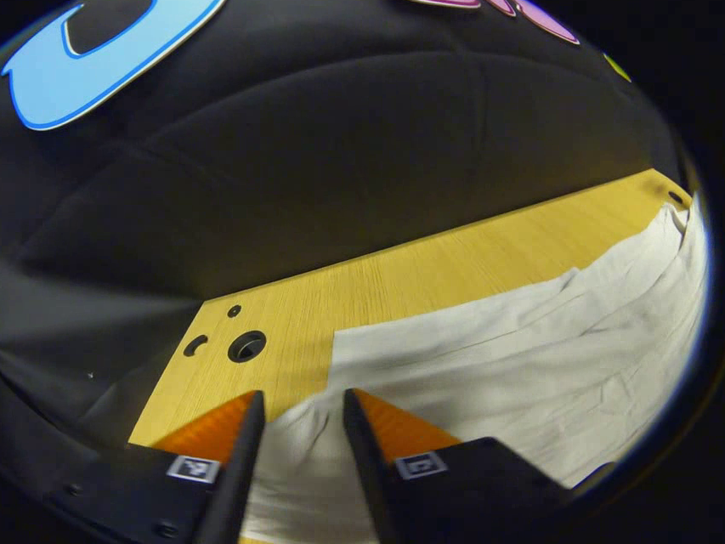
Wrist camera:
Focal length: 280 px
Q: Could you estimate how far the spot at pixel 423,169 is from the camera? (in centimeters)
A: 26.9 cm
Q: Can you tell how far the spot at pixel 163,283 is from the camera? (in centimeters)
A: 33.1 cm
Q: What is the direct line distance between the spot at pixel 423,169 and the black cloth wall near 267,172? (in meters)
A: 0.163 m
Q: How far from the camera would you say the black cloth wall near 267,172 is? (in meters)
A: 0.239 m
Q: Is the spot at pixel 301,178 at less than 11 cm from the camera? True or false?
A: false
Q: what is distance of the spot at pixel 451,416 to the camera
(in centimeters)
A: 15.4 cm
